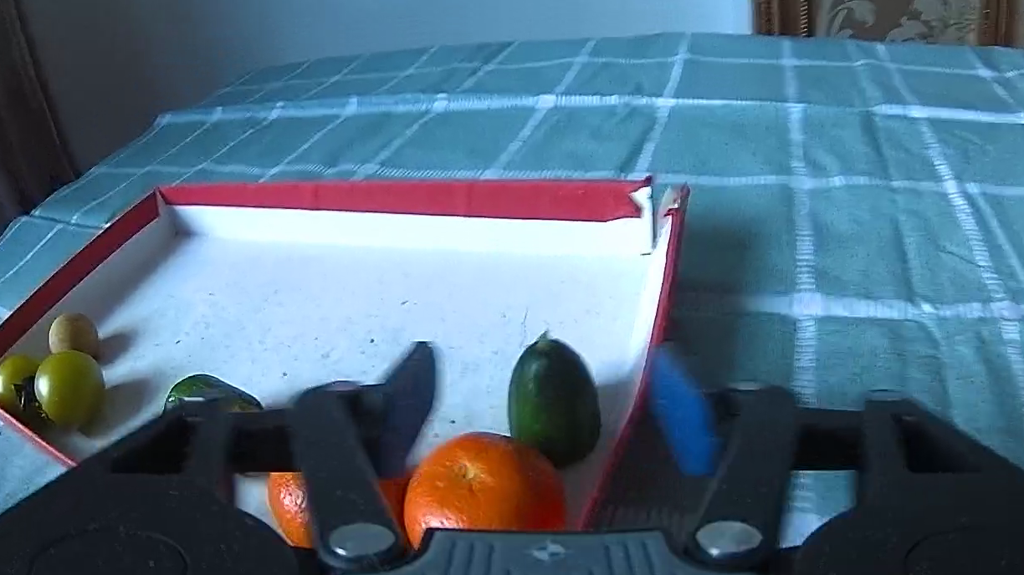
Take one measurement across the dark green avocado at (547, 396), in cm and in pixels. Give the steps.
Real size ~ 3.3 cm
Opposite edges: (511, 372), (600, 431)
Apparent size = sqrt((600 - 511)**2 + (431 - 372)**2) = 107 px
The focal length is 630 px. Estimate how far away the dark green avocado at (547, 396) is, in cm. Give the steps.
Distance = focal length * real size / apparent size = 630 * 3.3 / 107 = 19.4 cm
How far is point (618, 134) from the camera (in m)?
0.403
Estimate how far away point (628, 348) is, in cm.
23.0
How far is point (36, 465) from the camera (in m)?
0.198
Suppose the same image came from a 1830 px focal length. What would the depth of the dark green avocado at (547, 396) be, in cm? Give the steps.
Distance = focal length * real size / apparent size = 1830 * 3.3 / 107 = 56.4 cm
